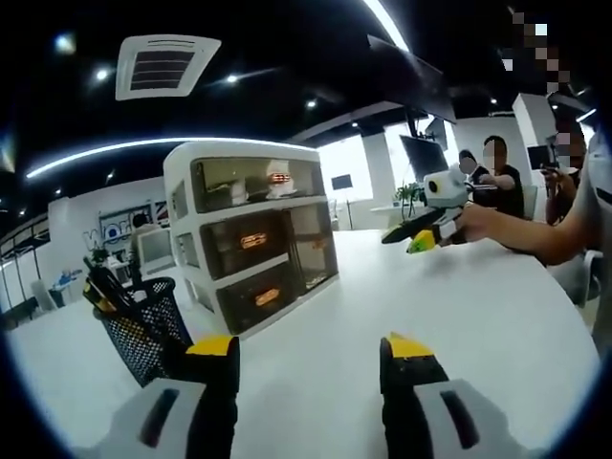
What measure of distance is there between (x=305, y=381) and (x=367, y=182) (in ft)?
15.562

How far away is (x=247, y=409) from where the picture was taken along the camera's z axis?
108 mm

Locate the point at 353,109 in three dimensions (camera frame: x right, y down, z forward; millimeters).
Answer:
(915, -2806, 3576)

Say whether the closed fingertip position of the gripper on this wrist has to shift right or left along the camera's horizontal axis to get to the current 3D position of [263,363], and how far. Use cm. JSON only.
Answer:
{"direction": "left", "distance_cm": 4.3}

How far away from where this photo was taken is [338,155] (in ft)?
15.542

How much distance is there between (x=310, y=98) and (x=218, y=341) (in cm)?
389.7

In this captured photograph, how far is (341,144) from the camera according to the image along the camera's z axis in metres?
4.620

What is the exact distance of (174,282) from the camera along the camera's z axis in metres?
0.145

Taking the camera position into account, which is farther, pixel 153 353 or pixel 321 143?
pixel 321 143

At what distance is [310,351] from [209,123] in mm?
3952

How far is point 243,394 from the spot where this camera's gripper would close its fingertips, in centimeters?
9.3

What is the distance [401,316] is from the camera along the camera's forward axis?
20.3cm

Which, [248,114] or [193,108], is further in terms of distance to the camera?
[248,114]

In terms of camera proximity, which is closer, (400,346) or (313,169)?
(400,346)

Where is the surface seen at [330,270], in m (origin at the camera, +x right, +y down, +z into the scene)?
(0.035, 0.051, 0.350)

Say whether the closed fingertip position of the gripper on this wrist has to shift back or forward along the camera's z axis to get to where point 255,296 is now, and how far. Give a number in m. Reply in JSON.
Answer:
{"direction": "forward", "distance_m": 0.104}

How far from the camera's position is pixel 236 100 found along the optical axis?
8.233 ft

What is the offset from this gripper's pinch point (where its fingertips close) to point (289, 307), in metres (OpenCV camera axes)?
(-0.027, 0.041, 0.143)

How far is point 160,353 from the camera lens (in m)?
0.108

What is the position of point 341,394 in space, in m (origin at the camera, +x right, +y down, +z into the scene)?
(0.023, 0.114, 0.118)

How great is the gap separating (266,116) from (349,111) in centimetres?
176.7

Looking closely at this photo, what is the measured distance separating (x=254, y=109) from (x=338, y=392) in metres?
3.891

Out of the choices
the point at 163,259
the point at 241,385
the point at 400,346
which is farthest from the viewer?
the point at 163,259

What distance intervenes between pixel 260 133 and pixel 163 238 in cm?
328.2

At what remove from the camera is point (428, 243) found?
268 millimetres

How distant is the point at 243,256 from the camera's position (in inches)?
8.59

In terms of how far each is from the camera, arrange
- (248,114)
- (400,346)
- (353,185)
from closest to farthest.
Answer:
(400,346)
(248,114)
(353,185)
